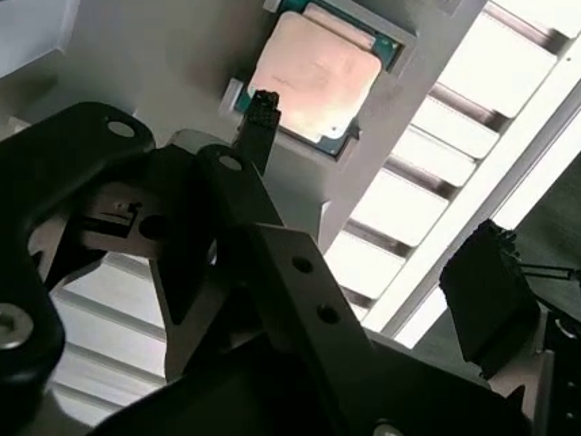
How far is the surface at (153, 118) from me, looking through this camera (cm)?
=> Around 24.2 centimetres.
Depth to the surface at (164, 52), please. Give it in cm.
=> Somewhere near 22.6 centimetres.
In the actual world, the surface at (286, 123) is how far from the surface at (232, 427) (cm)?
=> Best guess: 16.8 centimetres.
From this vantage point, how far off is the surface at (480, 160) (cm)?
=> The camera is 24.4 centimetres from the surface at (480, 160).
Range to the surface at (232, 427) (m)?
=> The surface at (232, 427) sits about 0.065 metres away.
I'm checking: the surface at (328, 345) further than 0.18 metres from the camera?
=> no
